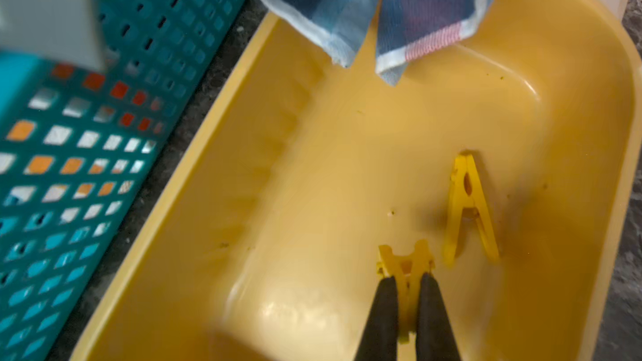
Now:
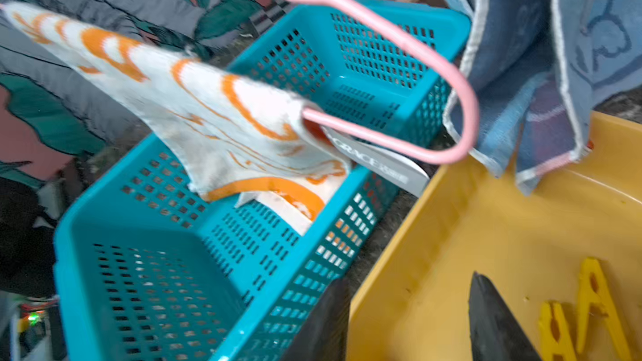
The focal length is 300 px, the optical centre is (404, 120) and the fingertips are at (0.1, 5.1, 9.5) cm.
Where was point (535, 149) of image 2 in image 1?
[407, 15]
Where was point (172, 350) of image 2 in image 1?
out of view
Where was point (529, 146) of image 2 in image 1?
[397, 10]
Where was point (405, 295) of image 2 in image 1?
[219, 252]
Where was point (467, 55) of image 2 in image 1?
out of view
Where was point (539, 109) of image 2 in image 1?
out of view
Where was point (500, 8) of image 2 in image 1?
out of view
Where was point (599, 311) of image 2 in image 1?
[472, 214]
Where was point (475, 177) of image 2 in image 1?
[318, 59]
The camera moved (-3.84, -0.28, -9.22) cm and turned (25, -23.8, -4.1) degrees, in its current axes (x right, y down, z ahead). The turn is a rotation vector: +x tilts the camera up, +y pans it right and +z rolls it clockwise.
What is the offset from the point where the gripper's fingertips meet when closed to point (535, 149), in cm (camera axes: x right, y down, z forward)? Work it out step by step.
In image 1: (407, 15)
Lens distortion: small
With the camera's turn undone = (407, 15) rotated by (-25, 23.8, 4.1) degrees = (541, 154)
Shift in x = 541 − 535 = 6 px, too small to triangulate
Depth by eye ≈ 21.9 cm
Right of the camera = (x − centre x) × depth ÷ focal length = (535 − 404) × 21.9 ÷ 300 = 9.6 cm
Down from the camera = (y − centre y) × depth ÷ focal length = (149 − 120) × 21.9 ÷ 300 = 2.1 cm
From the fingertips = (right, down, depth) − fingertips = (9.6, 2.1, 21.9) − (0.1, 5.1, 9.5) = (9.5, -3.0, 12.4) cm
Between the fingers? no
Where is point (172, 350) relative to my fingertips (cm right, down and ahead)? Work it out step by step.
In image 1: out of view, so can't triangulate
Depth by eye ≈ 20.8 cm
Right of the camera ≈ -16.2 cm
Down from the camera ≈ 14.9 cm
From the fingertips = (right, down, depth) − fingertips = (-16.2, 14.9, 20.8) − (0.1, 5.1, 9.5) = (-16.3, 9.8, 11.3) cm
Between the fingers? no
